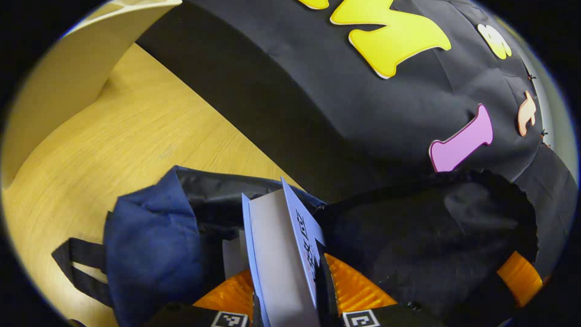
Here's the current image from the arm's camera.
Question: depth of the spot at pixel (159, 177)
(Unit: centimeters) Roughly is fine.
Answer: 19 cm.

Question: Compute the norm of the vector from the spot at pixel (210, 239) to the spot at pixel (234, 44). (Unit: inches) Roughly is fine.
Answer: 15 in.

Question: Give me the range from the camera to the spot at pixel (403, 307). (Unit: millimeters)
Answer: 51 mm.

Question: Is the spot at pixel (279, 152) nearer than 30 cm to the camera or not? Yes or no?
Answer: No.

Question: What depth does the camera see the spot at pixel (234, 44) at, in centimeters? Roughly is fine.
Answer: 30 cm.

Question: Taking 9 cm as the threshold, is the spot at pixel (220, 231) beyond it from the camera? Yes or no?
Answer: Yes.

